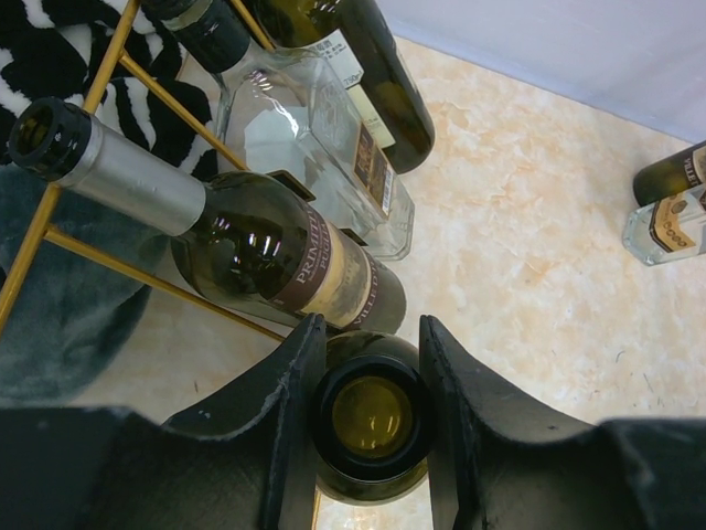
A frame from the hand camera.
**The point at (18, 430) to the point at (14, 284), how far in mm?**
171 mm.

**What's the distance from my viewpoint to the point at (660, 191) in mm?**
599 mm.

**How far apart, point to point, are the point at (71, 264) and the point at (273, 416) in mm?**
253 mm.

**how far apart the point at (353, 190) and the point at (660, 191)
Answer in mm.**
489 mm.

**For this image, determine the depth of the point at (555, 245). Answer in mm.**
552 mm.

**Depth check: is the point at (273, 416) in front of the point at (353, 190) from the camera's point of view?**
Yes.

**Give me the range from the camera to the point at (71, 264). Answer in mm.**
280 mm.

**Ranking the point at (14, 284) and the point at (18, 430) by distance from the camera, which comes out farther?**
The point at (14, 284).

